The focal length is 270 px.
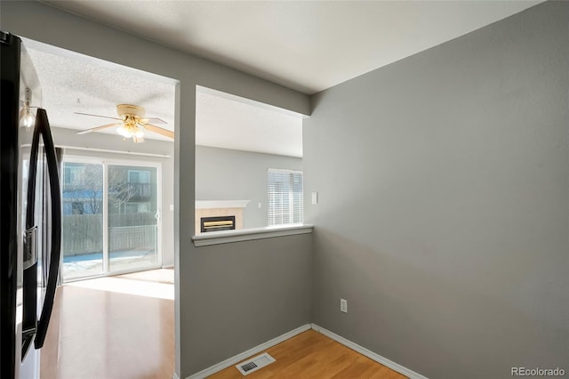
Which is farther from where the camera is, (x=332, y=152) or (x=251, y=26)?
(x=332, y=152)

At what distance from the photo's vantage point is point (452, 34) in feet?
5.76

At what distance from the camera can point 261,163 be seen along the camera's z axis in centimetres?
656

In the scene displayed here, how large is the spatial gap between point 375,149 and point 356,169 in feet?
0.78

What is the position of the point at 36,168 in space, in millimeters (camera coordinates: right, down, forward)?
(-863, -73, 940)

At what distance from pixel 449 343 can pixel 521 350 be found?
1.27 ft

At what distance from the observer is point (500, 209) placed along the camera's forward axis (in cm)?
163

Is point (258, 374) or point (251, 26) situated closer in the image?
point (251, 26)

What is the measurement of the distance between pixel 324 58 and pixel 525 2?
3.81ft

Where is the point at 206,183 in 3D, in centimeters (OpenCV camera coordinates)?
(-164, -12, 568)

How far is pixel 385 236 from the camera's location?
7.11 feet

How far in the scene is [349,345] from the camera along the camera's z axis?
7.77ft

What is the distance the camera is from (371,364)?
2135mm

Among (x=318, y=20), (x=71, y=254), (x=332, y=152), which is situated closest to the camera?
(x=318, y=20)

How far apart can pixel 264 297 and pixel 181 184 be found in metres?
1.22

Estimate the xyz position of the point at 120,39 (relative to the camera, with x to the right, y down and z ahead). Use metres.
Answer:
(-1.03, -0.94, 1.69)

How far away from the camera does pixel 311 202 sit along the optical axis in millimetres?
2785

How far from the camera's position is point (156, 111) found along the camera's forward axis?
11.3 feet

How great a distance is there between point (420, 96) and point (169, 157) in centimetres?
459

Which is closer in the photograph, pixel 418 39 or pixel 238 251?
pixel 418 39

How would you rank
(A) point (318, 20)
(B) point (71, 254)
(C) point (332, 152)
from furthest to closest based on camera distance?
(B) point (71, 254)
(C) point (332, 152)
(A) point (318, 20)

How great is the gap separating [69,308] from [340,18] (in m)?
4.20

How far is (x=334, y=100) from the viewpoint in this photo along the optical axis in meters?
2.57
